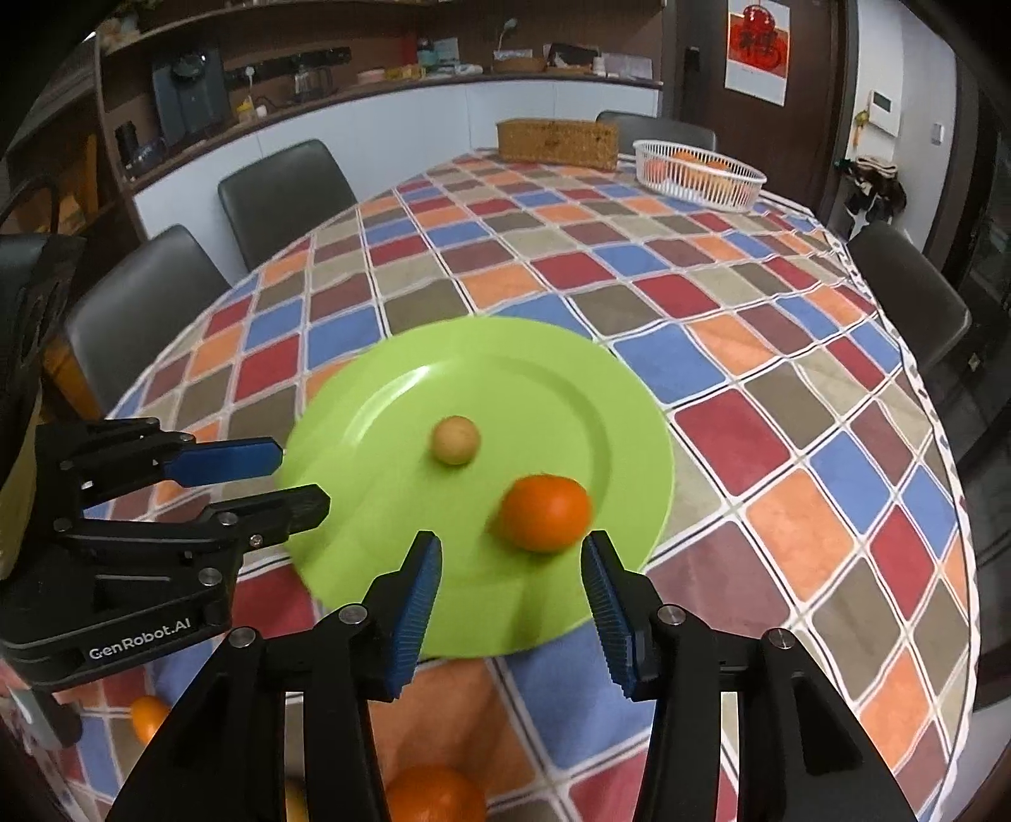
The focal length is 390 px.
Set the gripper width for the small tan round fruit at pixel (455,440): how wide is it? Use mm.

Looks like 27 mm.

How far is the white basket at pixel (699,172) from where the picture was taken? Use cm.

The white basket at pixel (699,172) sits about 49.7 cm away.

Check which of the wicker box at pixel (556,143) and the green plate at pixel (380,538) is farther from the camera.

The wicker box is the more distant one.

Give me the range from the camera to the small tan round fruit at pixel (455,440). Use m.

The depth is 0.206 m.

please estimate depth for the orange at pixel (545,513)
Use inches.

Depth: 6.3 in.

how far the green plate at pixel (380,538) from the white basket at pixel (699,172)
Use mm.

About 706 mm apart.

